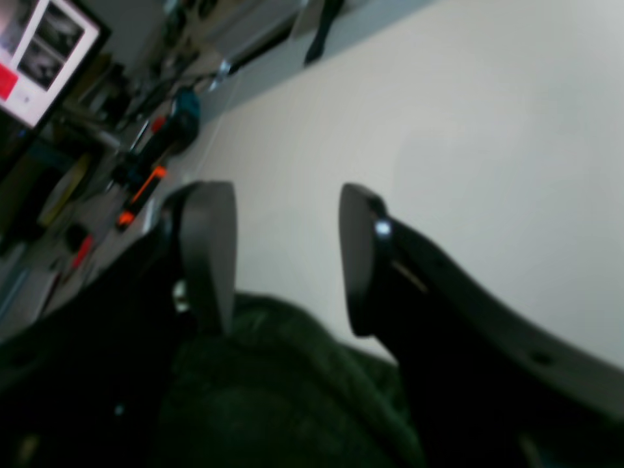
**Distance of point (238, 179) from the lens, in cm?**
From where the picture was taken, point (238, 179) is about 41.4 centimeters away.

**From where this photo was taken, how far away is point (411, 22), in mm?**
From the lens, point (411, 22) is about 347 millimeters away.

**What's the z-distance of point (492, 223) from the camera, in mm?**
Point (492, 223) is at a depth of 211 millimeters.

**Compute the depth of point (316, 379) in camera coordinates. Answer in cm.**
In this image, the depth of point (316, 379) is roughly 22.4 centimeters.

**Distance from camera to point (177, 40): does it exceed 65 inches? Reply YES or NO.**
NO

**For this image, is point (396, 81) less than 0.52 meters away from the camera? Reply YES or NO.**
YES

